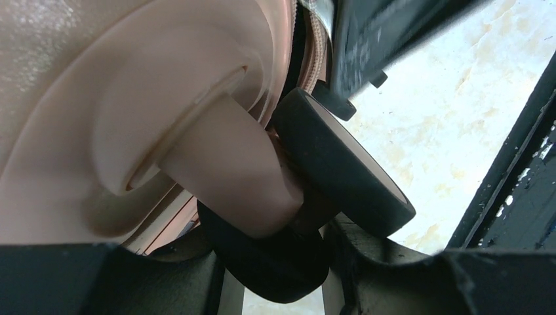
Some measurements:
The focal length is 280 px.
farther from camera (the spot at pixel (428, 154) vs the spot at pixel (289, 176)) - The spot at pixel (428, 154).
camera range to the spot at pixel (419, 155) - 29 cm.
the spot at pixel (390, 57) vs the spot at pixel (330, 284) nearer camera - The spot at pixel (330, 284).
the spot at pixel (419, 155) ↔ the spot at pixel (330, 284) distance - 23 cm.
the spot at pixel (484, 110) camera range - 26 cm.
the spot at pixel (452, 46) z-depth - 24 cm.
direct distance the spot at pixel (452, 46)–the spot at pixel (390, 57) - 15 cm.
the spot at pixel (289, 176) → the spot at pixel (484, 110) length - 26 cm.
